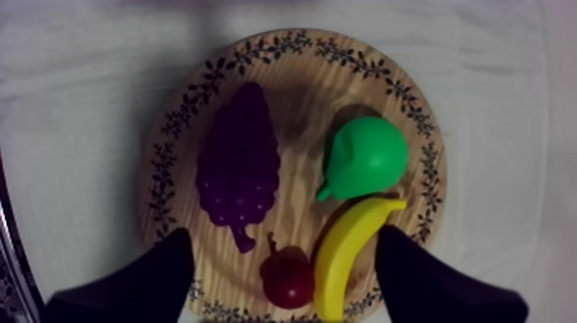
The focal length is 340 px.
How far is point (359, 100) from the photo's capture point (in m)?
0.298

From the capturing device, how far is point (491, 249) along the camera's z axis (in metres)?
0.393

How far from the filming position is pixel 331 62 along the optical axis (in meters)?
0.283

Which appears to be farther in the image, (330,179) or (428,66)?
(428,66)

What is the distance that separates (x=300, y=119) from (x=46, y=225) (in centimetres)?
25.7

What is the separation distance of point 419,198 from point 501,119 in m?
0.158

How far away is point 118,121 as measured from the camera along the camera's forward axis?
0.812ft

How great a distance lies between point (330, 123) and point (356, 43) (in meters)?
0.077

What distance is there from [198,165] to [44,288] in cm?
22.0

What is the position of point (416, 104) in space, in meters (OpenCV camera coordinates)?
(0.116, -0.057, 0.311)

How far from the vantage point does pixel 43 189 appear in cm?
23.5

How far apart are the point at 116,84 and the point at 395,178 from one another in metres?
0.245

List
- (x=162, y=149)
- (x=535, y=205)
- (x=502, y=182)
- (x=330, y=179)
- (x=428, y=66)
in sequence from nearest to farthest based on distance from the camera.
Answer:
(x=162, y=149)
(x=330, y=179)
(x=428, y=66)
(x=502, y=182)
(x=535, y=205)

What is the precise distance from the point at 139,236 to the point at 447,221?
328 millimetres

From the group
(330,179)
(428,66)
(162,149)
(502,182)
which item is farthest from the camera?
(502,182)

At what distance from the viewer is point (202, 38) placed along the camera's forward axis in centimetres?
25.5

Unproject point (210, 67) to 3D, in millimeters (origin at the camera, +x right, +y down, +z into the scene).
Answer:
(-70, -76, 254)

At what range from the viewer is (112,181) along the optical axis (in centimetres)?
25.3

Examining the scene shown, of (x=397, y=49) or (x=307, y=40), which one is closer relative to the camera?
(x=307, y=40)

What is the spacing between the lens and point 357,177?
265 mm

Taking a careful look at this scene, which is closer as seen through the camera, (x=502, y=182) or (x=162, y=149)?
(x=162, y=149)

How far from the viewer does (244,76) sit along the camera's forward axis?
0.265 m

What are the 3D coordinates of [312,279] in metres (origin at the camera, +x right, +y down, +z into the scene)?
(0.014, 0.105, 0.287)
